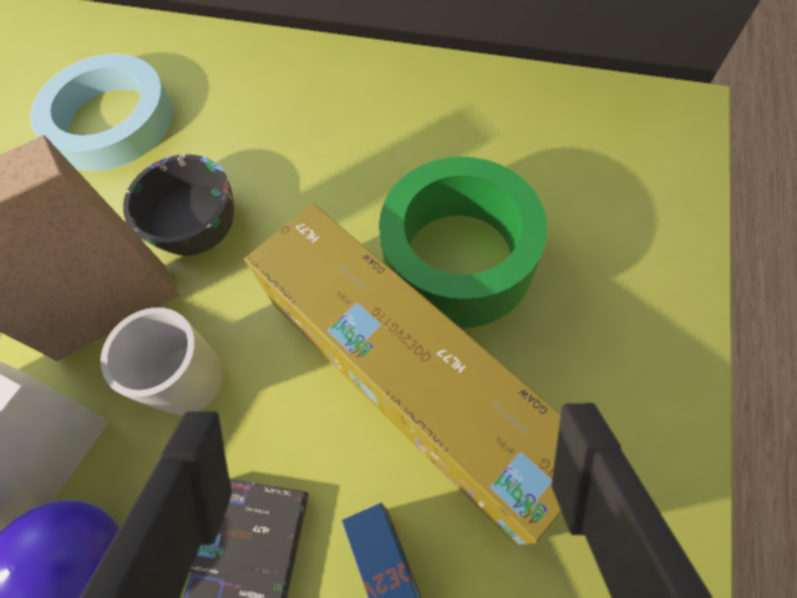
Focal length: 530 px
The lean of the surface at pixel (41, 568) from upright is 67 deg.
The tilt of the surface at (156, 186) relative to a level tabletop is 78 deg.
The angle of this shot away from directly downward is 25 deg.
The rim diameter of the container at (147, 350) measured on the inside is 4.7cm.
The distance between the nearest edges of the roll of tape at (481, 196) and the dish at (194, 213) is 11.5cm.
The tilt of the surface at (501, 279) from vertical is 90 deg.
